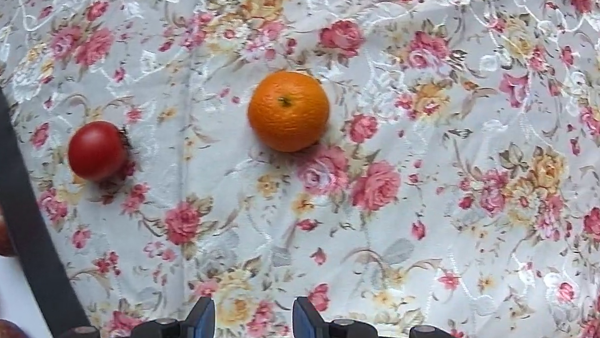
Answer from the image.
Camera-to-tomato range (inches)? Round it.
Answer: 7
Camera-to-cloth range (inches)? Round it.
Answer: 7
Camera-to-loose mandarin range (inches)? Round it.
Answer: 6
